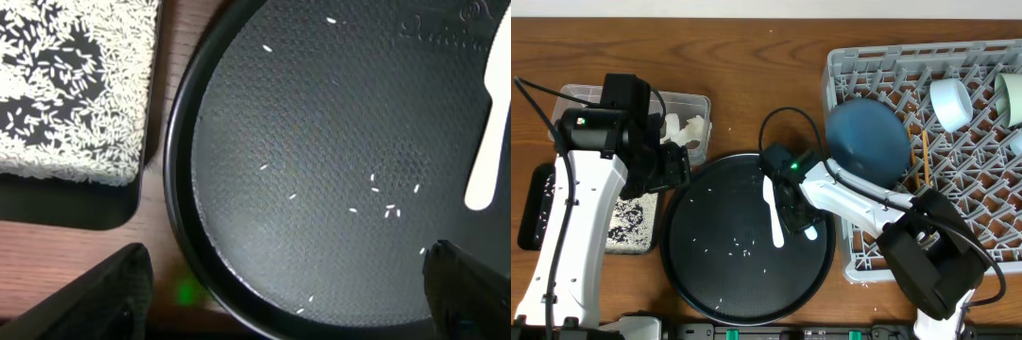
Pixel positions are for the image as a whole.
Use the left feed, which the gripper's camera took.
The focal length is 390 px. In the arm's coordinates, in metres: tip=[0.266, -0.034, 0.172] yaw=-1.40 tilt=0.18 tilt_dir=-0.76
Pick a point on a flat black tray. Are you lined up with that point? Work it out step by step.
Flat black tray: pixel (22, 189)
Where the gripper would land: (249, 83)
Error right in the image ≈ -0.153 m
Error up in the image ≈ -0.067 m
Image right, in the arm's axes = (cos(yaw), sin(yaw)) = (cos(-1.40), sin(-1.40)) = (0.170, -0.985)
Image up, in the arm's axes = (-sin(yaw), cos(yaw)) = (0.985, 0.170)
Move = error right × image right + error up × image up = -0.153 × (0.170, -0.985) + (-0.067) × (0.985, 0.170) = (-0.092, 0.139) m
New position = tip + move = (0.266, -0.034) + (-0.092, 0.139) = (0.174, 0.105) m
Distance to move = √((-0.092)² + 0.139²) = 0.167 m
Lined up (within 0.02 m)? 0.167 ≥ 0.02, so no
